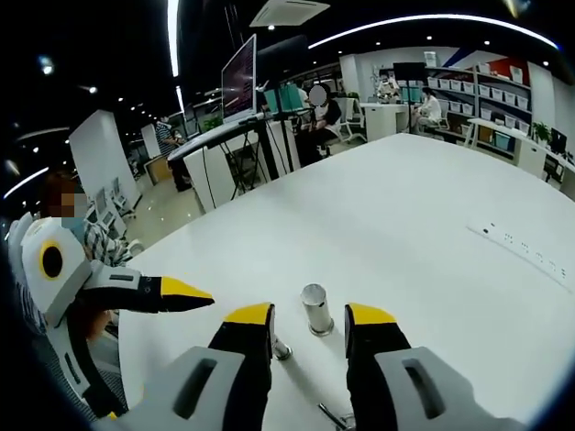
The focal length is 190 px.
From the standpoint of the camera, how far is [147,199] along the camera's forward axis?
3.615 meters

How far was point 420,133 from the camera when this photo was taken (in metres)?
2.785

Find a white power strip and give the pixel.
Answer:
(521, 242)

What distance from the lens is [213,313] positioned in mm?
208

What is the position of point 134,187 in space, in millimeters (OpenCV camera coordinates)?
(-3765, -699, 3624)

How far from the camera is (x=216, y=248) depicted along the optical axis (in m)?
0.319

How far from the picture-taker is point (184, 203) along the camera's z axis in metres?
2.680

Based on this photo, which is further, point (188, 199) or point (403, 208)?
point (188, 199)

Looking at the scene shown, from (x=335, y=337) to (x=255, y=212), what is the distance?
289 mm

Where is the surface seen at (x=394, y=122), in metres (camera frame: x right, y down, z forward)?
(1.814, -1.620, 2.690)

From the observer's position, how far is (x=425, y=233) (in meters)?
0.238

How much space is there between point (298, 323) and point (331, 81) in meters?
6.200

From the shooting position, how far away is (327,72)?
4536 mm

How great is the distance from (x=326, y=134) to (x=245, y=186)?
3.809 feet

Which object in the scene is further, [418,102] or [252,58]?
[418,102]

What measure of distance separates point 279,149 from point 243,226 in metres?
1.738

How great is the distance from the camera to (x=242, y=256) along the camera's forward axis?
0.289 meters

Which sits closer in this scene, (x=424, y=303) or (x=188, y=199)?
(x=424, y=303)
